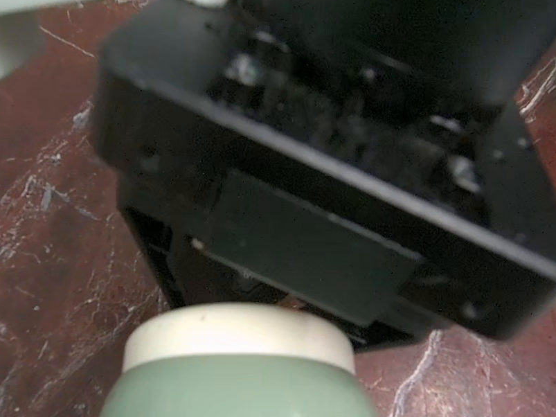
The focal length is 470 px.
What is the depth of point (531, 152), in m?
0.07
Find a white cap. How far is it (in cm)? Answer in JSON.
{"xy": [202, 329], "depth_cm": 7.9}
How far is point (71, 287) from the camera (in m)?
0.18
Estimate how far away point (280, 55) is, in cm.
7.0
